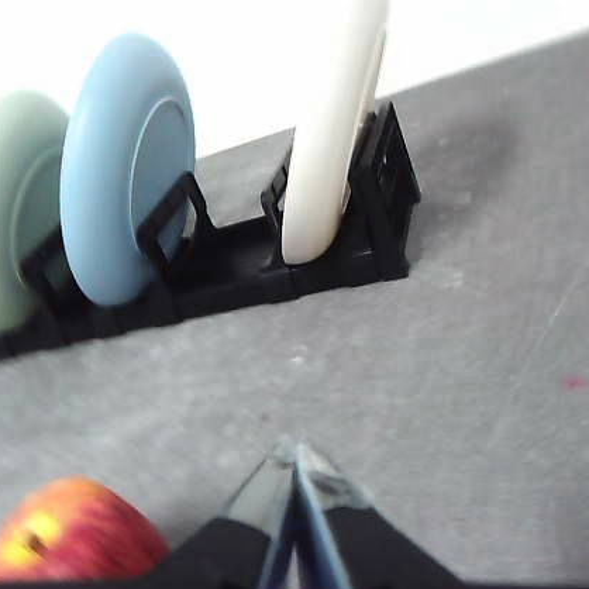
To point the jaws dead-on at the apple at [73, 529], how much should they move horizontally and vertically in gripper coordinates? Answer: Left: 8.4 cm, down: 8.4 cm.
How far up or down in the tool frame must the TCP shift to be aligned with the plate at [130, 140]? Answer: Up: 4.2 cm.
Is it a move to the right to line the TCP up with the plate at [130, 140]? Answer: No.
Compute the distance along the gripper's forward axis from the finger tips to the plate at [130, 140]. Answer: 30.5 cm.
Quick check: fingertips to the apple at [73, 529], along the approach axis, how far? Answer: 8.5 cm.
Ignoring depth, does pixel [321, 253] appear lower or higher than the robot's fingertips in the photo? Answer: Higher.
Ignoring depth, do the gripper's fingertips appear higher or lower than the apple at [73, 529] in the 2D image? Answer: Higher.
